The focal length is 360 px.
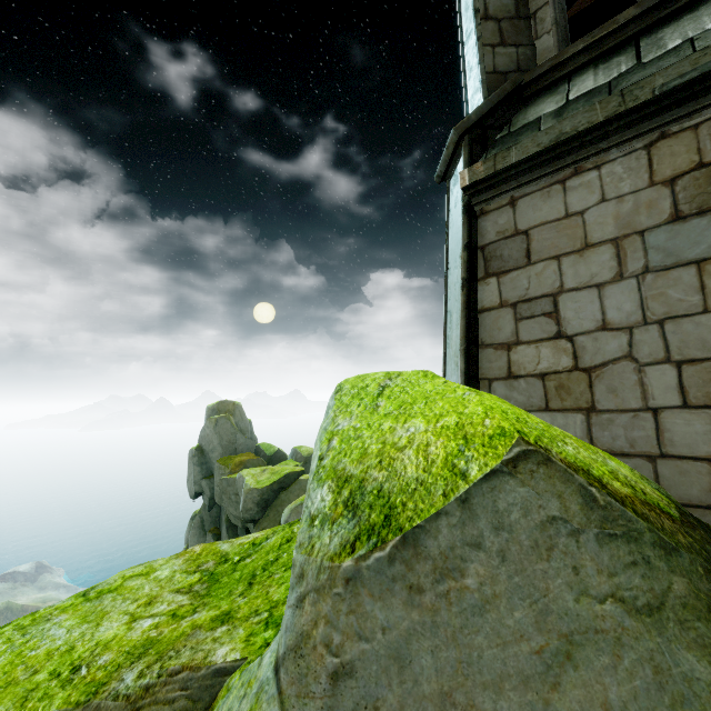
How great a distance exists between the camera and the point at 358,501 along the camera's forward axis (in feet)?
4.17

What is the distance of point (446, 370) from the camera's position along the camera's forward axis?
4.41 meters

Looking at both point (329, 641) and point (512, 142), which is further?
point (512, 142)

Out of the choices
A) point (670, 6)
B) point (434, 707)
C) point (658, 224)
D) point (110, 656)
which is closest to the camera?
point (434, 707)

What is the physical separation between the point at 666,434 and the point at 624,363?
590mm

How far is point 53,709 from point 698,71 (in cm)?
508

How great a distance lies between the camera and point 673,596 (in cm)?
103

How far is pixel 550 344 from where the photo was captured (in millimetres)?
3291

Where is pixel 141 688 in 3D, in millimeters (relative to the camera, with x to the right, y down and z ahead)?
(-815, 1268, 1354)

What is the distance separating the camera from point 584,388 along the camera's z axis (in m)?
3.07

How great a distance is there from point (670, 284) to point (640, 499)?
91.5 inches

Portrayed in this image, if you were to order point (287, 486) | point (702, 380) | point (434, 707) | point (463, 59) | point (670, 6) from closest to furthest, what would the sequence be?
point (434, 707), point (702, 380), point (670, 6), point (463, 59), point (287, 486)

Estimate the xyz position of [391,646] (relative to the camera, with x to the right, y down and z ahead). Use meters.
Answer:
(0.10, 0.82, 1.00)

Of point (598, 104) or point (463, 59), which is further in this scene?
point (463, 59)

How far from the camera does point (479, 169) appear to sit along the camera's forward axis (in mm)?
3725

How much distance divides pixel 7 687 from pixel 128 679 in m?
0.52

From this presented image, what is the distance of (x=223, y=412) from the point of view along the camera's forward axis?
24.1 metres

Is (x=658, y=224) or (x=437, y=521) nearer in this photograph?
(x=437, y=521)

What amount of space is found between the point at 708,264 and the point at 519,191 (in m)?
1.70

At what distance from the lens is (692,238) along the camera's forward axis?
2.67 meters

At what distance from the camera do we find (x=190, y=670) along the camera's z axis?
4.53ft

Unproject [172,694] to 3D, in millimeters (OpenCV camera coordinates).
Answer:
(-688, 1278, 1339)

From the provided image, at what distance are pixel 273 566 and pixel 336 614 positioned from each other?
1.15 meters
